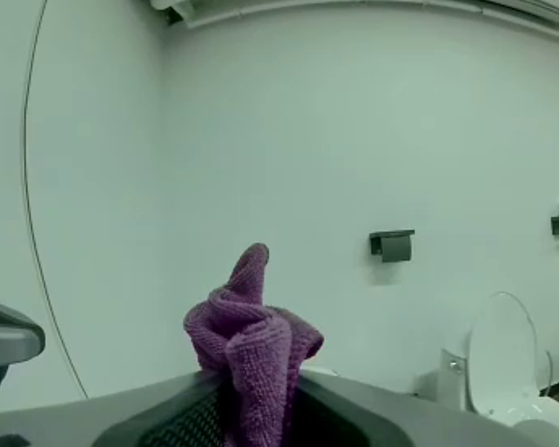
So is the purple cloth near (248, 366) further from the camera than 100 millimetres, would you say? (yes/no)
no
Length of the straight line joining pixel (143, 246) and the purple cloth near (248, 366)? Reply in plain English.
It's about 1142 millimetres.
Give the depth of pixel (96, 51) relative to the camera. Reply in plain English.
I'd estimate 775 millimetres.
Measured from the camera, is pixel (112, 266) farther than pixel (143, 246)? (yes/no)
no
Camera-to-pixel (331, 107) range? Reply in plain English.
About 1195 millimetres.
